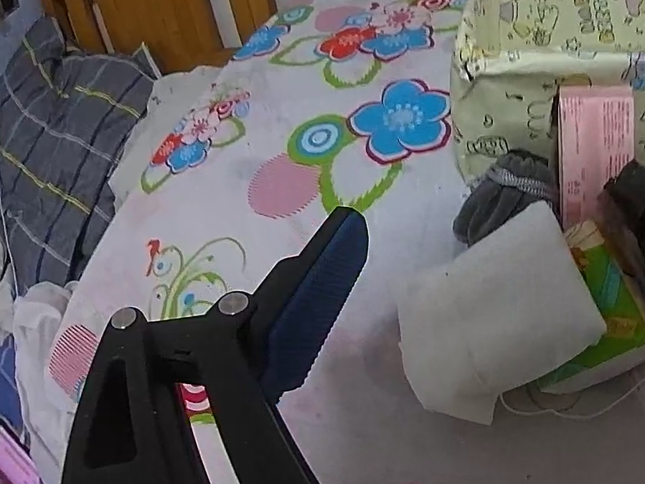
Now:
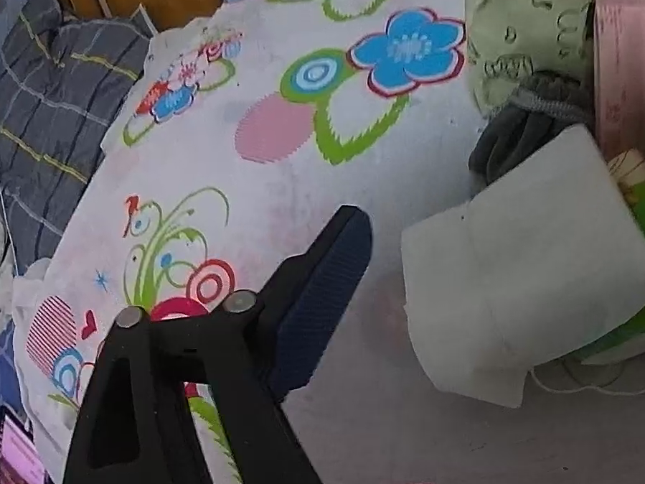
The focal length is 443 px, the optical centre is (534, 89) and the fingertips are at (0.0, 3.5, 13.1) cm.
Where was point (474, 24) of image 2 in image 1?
[457, 110]
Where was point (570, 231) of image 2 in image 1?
[530, 288]
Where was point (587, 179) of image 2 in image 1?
[547, 246]
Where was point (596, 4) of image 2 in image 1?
[560, 97]
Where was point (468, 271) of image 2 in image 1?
[450, 316]
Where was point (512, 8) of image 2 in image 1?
[489, 100]
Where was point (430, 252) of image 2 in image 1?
[421, 301]
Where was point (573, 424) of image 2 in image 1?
[535, 440]
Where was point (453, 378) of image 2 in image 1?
[438, 401]
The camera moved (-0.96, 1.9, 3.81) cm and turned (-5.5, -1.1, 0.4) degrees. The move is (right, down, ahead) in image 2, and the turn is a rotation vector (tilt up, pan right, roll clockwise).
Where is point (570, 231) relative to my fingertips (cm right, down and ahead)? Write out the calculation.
Match in image 1: (530, 288)
Lens distortion: too large to triangulate
Depth by eye ≈ 13.3 cm
Right of the camera = (x - centre x) * depth / focal length = (570 - 534) * 13.3 / 443 = 1.1 cm
Down from the camera = (y - centre y) * depth / focal length = (231 - 89) * 13.3 / 443 = 4.3 cm
From the fingertips = (right, down, depth) - fingertips = (1.1, 4.3, 13.3) - (0.0, 3.5, 13.1) = (1.1, 0.8, 0.2) cm
If I closed now, would that point be between the fingertips? yes
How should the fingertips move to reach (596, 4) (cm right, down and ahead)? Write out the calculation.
Match in image 1: (560, 97)
Lens distortion: small
Corrected for the turn = (560, 97) rotated by (5.5, 1.1, -0.4) degrees = (569, 54)
Shift in y = 54 - 4 = 50 px
Pixels from centre = 54 - 89 = -35 px
Depth = (focal length * move down - pixels from centre * move ahead) / shift = (443 * 1.9 - (-35) * 3.81) / 50 = (841.7 - (-133.35)) / 50 = 975.05 / 50 = 19.5 cm
Right of the camera = (x - centre x) * depth / focal length = (596 - 534) * 19.5 / 443 = 2.7 cm
Down from the camera = (y - centre y) * depth / focal length = (4 - 89) * 19.5 / 443 = -3.7 cm
From the fingertips = (right, down, depth) - fingertips = (2.7, -3.7, 19.5) - (0.0, 3.5, 13.1) = (2.7, -7.2, 6.4) cm
If I closed now, would that point be between the fingertips? no
